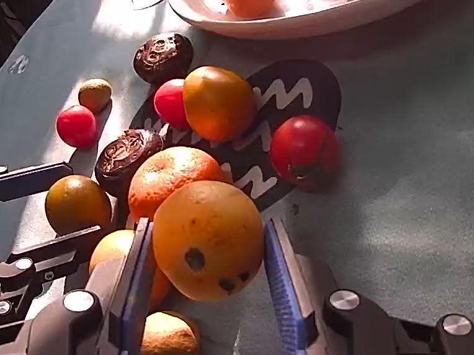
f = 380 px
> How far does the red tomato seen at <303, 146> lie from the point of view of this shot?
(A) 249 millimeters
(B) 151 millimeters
(B)
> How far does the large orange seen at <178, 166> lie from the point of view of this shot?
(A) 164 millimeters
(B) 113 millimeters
(A)
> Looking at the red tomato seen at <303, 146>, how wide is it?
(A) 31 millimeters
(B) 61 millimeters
(A)
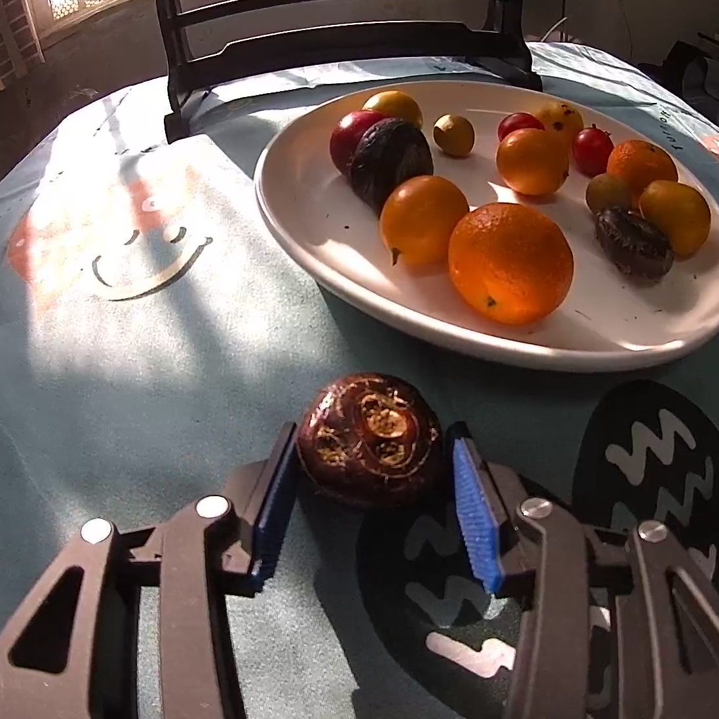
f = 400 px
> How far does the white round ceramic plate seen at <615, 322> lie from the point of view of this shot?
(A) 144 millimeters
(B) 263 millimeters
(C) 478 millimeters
(A)
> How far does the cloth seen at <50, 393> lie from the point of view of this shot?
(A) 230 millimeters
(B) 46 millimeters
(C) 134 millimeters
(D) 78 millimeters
(C)
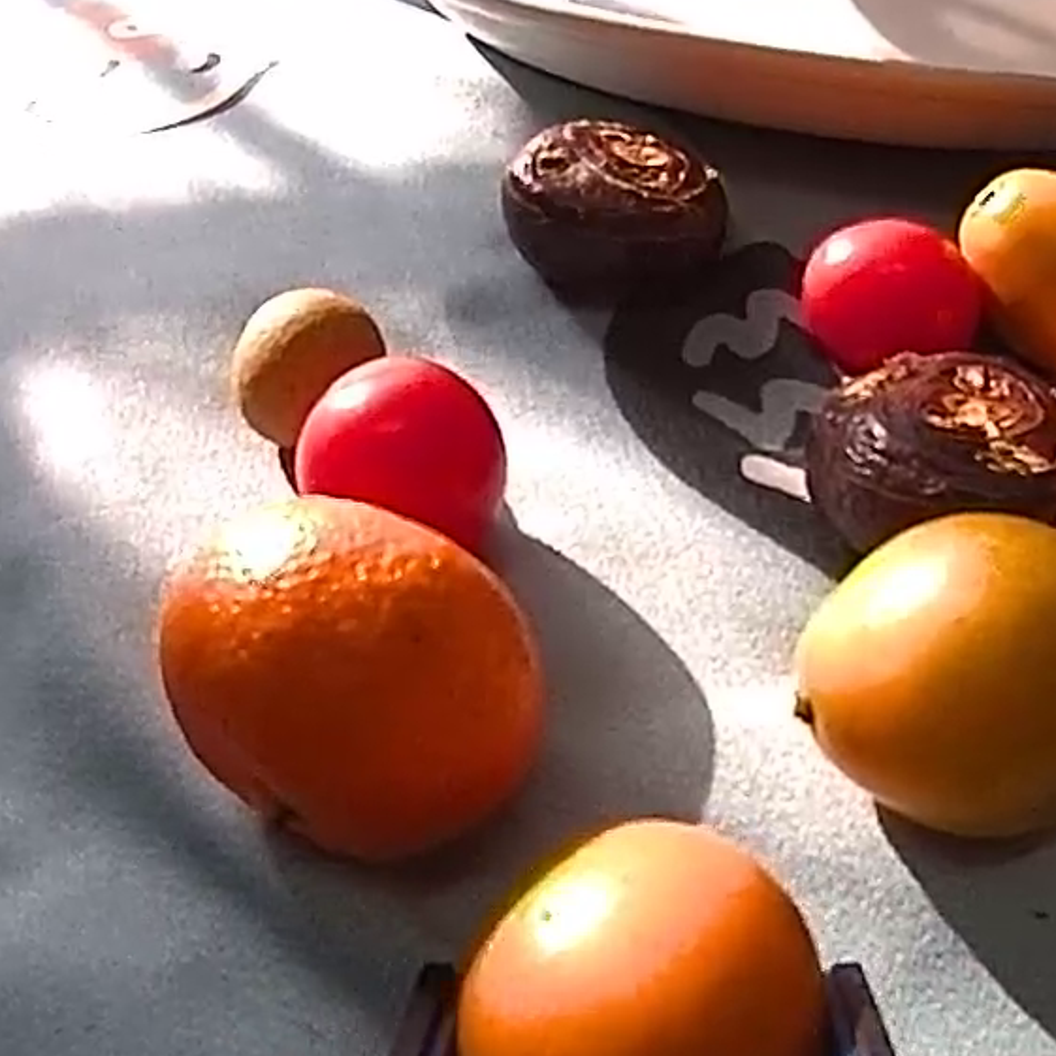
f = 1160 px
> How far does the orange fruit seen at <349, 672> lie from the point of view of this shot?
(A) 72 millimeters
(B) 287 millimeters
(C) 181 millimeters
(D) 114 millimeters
(D)
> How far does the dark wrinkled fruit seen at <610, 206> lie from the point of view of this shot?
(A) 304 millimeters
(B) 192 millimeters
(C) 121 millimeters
(B)
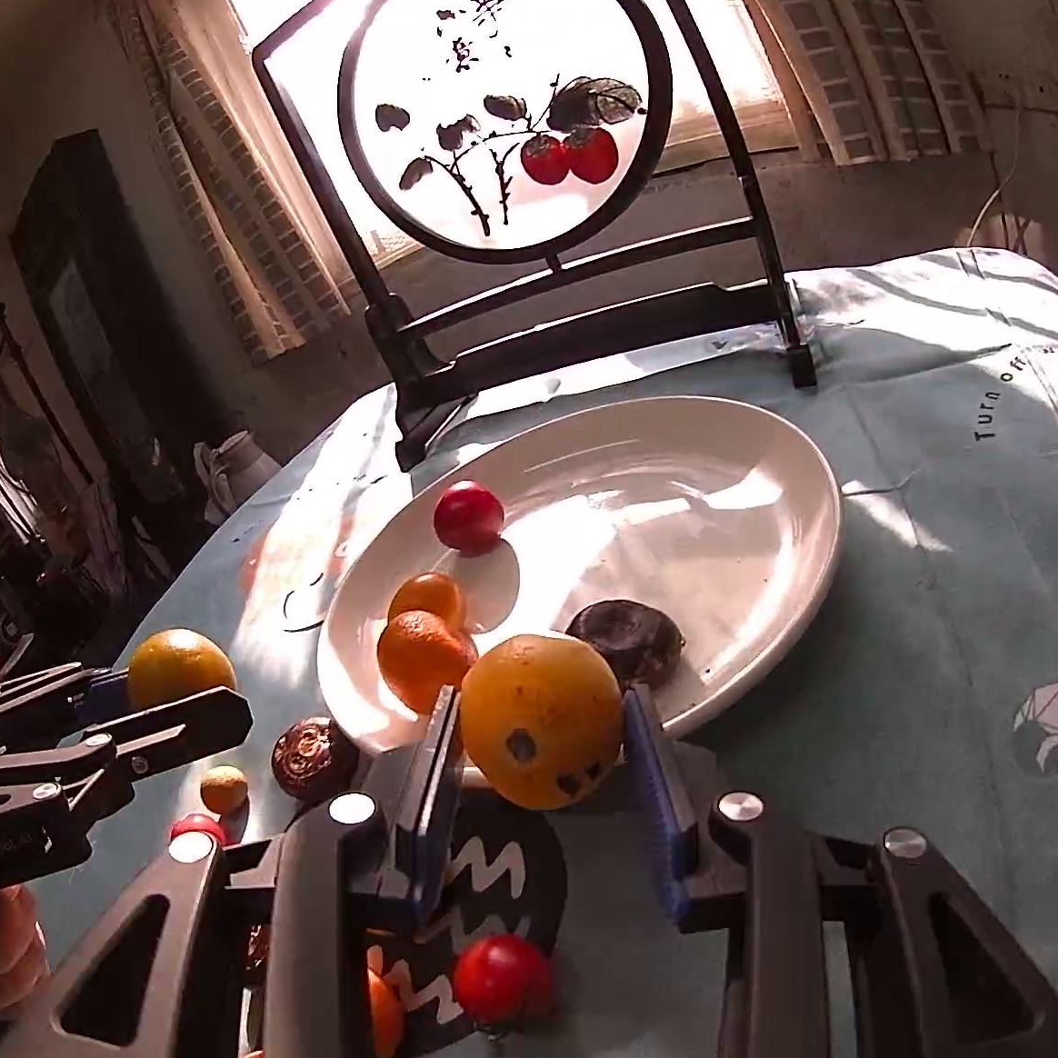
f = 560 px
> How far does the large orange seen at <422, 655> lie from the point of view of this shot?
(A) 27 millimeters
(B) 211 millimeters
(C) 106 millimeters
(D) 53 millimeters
(B)
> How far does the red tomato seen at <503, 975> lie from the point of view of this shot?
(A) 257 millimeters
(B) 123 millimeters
(B)
